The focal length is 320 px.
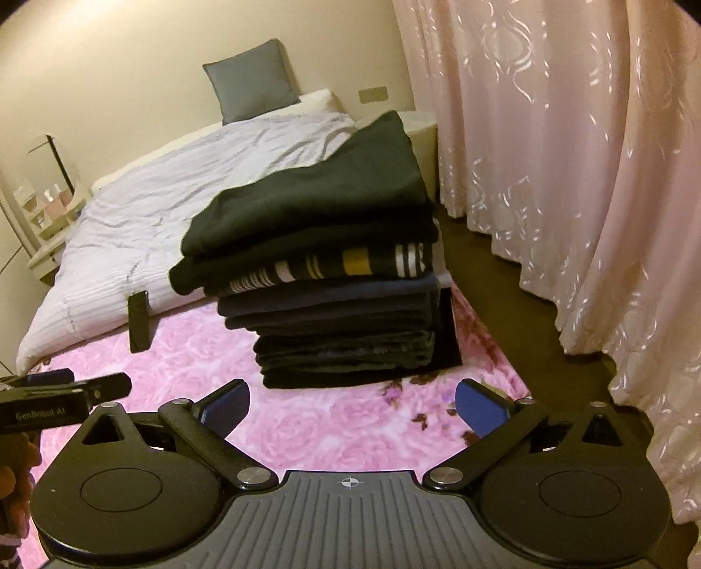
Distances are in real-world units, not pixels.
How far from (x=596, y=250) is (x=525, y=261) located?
0.438m

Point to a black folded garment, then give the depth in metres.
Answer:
(323, 198), 0.371 metres

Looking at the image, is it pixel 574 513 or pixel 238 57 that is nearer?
pixel 574 513

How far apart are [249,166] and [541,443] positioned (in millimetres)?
1256

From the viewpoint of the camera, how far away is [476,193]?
55.59 inches

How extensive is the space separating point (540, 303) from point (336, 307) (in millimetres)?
1061

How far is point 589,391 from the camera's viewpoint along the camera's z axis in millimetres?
863

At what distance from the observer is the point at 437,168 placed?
1.672 m

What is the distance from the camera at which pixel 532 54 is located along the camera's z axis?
0.661 meters

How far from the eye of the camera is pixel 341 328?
49.2 centimetres

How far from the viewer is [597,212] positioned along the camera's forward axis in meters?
0.671

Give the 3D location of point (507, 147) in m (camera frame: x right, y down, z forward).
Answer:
(0.598, -0.591, 1.027)

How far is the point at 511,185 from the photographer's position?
1113mm

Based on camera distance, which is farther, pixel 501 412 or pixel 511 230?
pixel 511 230

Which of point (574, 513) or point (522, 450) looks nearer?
point (574, 513)

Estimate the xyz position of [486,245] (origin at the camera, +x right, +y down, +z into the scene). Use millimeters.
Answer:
(673, -289, 1483)

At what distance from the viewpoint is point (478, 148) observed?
1.242 m

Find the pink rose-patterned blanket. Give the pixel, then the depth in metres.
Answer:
(315,420), 0.529 metres

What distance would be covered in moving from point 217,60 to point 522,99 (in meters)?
1.497

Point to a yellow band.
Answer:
(357, 262)
